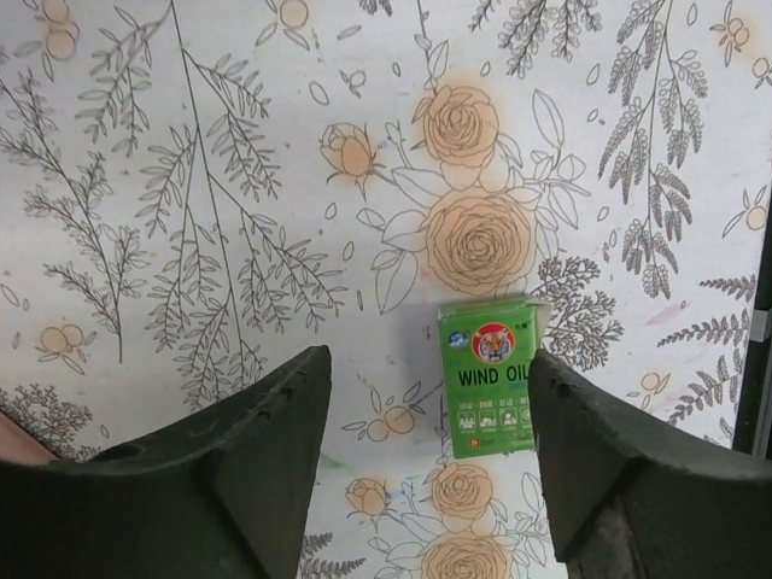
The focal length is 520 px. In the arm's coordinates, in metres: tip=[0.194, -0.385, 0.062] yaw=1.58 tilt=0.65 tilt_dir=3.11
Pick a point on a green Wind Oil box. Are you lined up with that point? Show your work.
Green Wind Oil box: pixel (490, 331)
Spot straight below the gripper: (425, 315)
Error right in the picture ≈ 0.023 m
Error up in the picture ≈ -0.002 m
Picture right, in the arm's axes = (cos(yaw), sin(yaw)) = (cos(1.58), sin(1.58)) = (-0.009, 1.000)
Picture up, in the arm's axes = (-sin(yaw), cos(yaw)) = (-1.000, -0.009)
Move = error right × picture right + error up × picture up = 0.023 × (-0.009, 1.000) + (-0.002) × (-1.000, -0.009) = (0.002, 0.023) m
New position = tip + move = (0.194, -0.385) + (0.002, 0.023) = (0.196, -0.362) m
Length of the move = √(0.002² + 0.023²) = 0.023 m
Lined up (within 0.02 m)? 0.023 ≥ 0.02, so no
